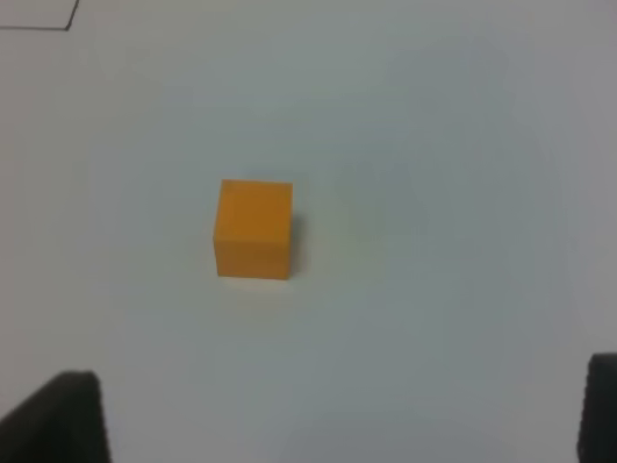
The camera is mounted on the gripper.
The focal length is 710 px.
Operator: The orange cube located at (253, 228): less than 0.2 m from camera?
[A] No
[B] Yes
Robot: A
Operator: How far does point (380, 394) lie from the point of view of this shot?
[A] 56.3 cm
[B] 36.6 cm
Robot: B
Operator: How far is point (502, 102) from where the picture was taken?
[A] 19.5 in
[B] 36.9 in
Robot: A
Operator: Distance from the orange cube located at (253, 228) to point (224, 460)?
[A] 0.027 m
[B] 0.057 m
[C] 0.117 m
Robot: C
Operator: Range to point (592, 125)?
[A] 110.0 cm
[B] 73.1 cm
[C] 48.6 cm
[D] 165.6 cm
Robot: C
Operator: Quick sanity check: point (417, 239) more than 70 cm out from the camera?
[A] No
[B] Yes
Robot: A
